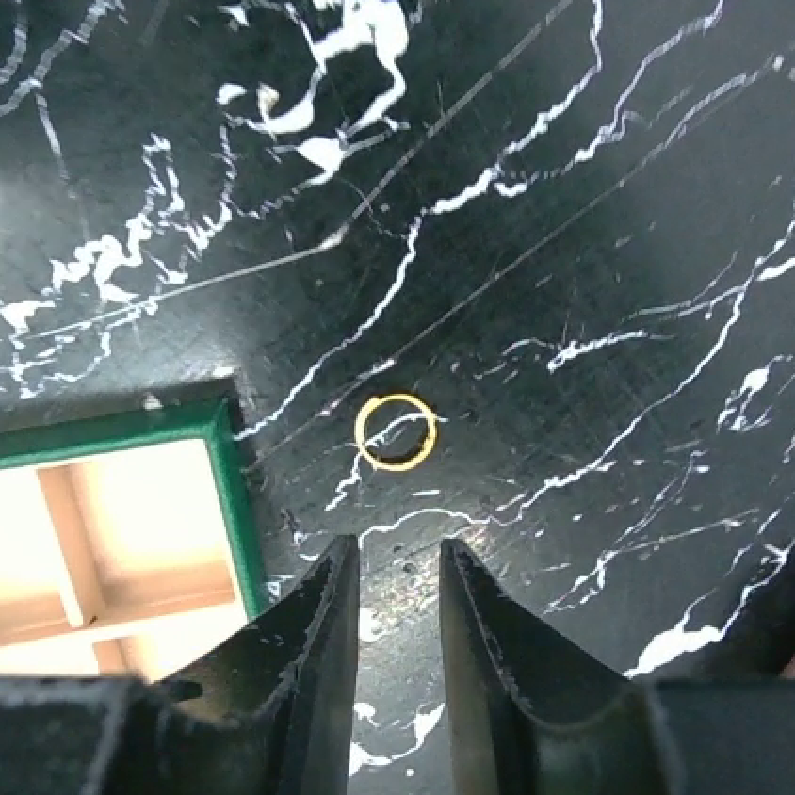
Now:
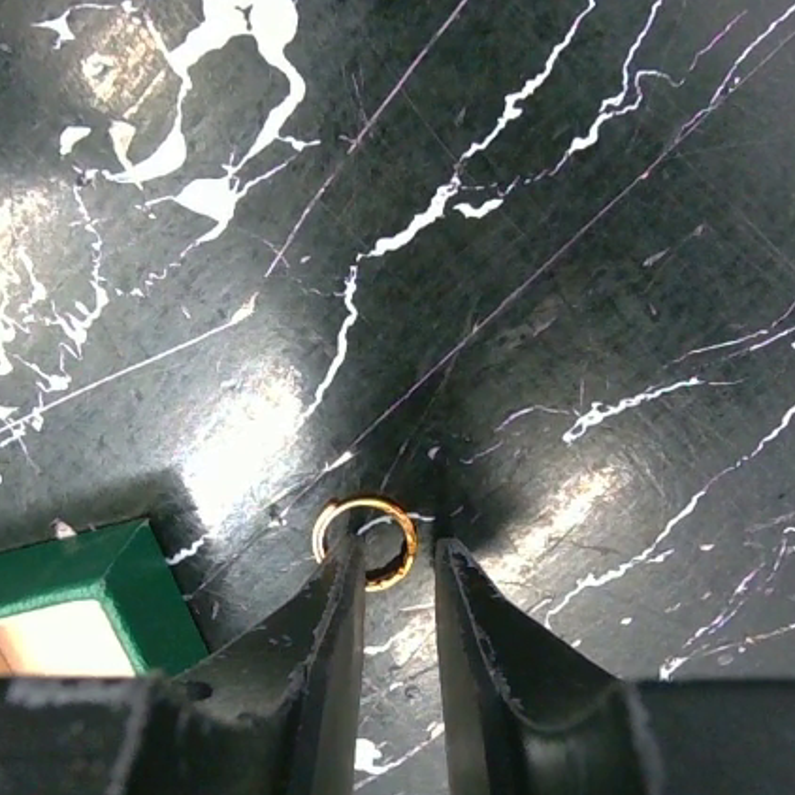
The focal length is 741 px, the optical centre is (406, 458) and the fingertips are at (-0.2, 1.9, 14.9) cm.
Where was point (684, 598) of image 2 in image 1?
[620, 501]
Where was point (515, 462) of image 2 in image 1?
[511, 381]
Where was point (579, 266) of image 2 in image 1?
[572, 240]
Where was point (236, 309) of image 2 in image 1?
[327, 238]
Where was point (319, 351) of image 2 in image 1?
[383, 278]
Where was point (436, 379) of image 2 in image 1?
[464, 310]
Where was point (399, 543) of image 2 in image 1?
[419, 437]
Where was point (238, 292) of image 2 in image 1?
[331, 225]
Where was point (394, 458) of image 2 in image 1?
[425, 368]
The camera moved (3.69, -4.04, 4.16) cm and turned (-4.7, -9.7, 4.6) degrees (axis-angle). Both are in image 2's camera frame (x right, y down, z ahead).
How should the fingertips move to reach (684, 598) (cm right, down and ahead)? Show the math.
In image 1: (620, 501)
Lens distortion: small
Without the rotation = (620, 501) rotated by (4.7, 9.7, -4.6) degrees = (765, 417)
Disparity in y = 417 - 598 = -181 px
Pixels from centre = 417 - 458 = -41 px
Depth = (focal length · move down - pixels from centre · move ahead) / disparity = (741 · (-4.04) - (-41) · 4.16) / (-181) = (-2993.64 - (-170.56)) / (-181) = -2823.08 / (-181) = 15.6 cm
Right of the camera = (x - centre x) · depth / focal length = (684 - 406) · 15.6 / 741 = 5.9 cm
Down from the camera = (y - centre y) · depth / focal length = (598 - 458) · 15.6 / 741 = 2.9 cm
From the fingertips = (right, down, depth) - fingertips = (5.9, 2.9, 15.6) - (-0.2, 1.9, 14.9) = (6.1, 1.0, 0.7) cm
Between the fingers? no
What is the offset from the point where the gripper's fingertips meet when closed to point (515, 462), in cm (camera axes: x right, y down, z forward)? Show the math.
In image 1: (511, 381)
Lens distortion: small
Without the rotation = (511, 381) rotated by (4.7, 9.7, -4.6) degrees = (636, 301)
Disparity in y = 301 - 462 = -161 px
Pixels from centre = 301 - 458 = -157 px
Depth = (focal length · move down - pixels from centre · move ahead) / disparity = (741 · (-4.04) - (-157) · 4.16) / (-161) = (-2993.64 - (-653.12)) / (-161) = -2340.52 / (-161) = 14.5 cm
Right of the camera = (x - centre x) · depth / focal length = (515 - 406) · 14.5 / 741 = 2.1 cm
Down from the camera = (y - centre y) · depth / focal length = (462 - 458) · 14.5 / 741 = 0.1 cm
From the fingertips = (right, down, depth) - fingertips = (2.1, 0.1, 14.5) - (-0.2, 1.9, 14.9) = (2.3, -1.8, -0.4) cm
Between the fingers? maybe
